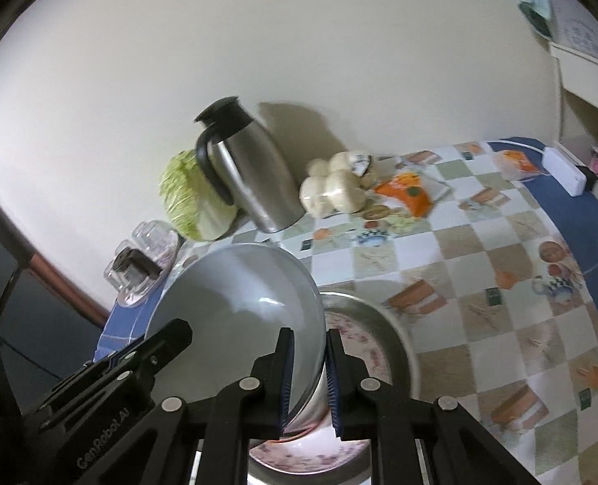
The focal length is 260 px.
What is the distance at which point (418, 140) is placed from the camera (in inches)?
19.09

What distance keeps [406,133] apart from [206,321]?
52.2cm

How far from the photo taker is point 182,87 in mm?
439

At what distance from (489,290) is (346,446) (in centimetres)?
24.8

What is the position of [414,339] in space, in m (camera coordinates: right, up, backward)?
(0.135, -0.111, -0.260)

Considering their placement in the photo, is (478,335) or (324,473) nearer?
(324,473)

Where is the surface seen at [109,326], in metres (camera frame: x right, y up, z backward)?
(-0.554, -0.225, -0.560)

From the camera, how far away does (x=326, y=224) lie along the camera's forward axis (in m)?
0.460

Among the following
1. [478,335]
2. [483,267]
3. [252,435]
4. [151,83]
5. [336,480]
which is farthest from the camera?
[151,83]

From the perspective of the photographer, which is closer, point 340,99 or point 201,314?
point 201,314

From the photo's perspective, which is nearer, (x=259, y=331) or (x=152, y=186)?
(x=259, y=331)

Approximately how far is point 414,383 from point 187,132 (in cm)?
62.0

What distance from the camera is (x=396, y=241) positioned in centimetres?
36.8

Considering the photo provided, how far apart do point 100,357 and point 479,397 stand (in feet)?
2.641

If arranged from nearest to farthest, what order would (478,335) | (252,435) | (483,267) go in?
(252,435) → (478,335) → (483,267)

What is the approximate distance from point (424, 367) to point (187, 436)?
10.23 inches

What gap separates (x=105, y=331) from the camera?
552 millimetres

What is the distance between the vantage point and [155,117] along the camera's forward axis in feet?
1.586

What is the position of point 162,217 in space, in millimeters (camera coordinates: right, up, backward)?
(-413, 85, -696)

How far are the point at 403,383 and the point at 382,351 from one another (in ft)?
0.129

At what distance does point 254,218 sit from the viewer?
513 mm

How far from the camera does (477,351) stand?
0.214 metres

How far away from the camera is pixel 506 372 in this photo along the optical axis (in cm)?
18.0
